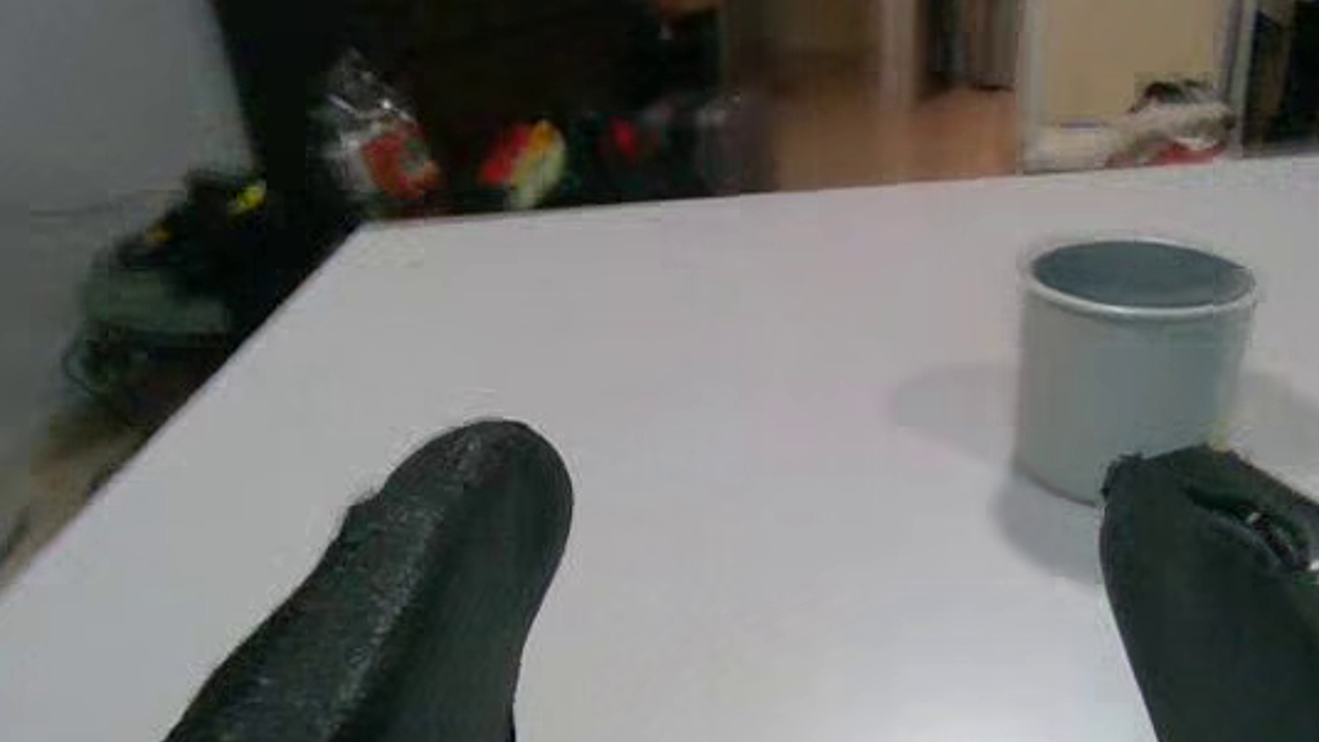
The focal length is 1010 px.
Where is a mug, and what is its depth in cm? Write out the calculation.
Pixel: (1135, 363)
Edge pixels: (1020, 367), (1239, 377)
Size in pixels = √((1239 − 1020)² + (377 − 367)²) = 219 px
Actual size ≈ 7.6 cm
Distance = focal length × actual size / size in pixels = 1010 × 7.6 / 219 = 35.1 cm
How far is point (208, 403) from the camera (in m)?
0.501
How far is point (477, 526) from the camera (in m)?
0.079
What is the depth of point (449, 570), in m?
0.073
